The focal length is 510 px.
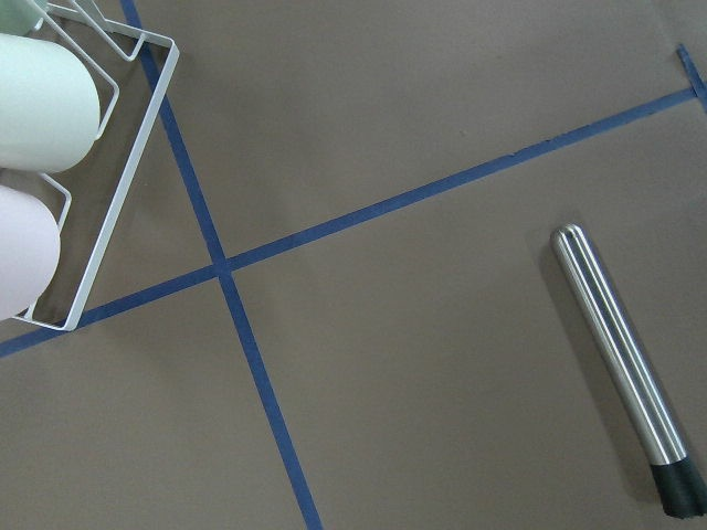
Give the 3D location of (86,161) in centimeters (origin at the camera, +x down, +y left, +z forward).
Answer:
(-7.9, 19.8, 38.0)

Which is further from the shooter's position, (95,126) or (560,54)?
(560,54)

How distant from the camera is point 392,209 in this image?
0.38 m

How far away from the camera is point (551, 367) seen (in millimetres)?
369

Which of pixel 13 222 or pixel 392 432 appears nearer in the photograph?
pixel 13 222

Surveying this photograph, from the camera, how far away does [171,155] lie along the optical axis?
385mm

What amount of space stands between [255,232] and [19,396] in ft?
0.65

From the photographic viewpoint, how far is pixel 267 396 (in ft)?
1.18

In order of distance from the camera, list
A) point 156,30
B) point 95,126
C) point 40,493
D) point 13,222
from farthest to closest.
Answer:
1. point 156,30
2. point 40,493
3. point 95,126
4. point 13,222

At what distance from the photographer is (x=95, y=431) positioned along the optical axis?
35.2cm

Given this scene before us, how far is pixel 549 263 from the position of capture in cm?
38.1

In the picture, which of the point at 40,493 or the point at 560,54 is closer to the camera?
the point at 40,493

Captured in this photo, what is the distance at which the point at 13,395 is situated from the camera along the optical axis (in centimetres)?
35.4

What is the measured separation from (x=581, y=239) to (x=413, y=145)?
0.14m

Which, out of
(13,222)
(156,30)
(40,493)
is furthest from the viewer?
(156,30)

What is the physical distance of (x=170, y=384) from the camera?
1.176 feet

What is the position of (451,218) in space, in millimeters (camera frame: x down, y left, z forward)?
(-37, -73, 384)

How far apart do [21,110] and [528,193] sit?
12.85 inches

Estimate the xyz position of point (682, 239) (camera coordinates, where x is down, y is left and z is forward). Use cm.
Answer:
(-2.2, -24.8, 38.7)

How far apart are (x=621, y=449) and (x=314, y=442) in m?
0.22

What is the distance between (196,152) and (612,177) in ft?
1.04

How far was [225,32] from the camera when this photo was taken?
0.40m

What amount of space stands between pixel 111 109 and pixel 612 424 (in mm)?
431
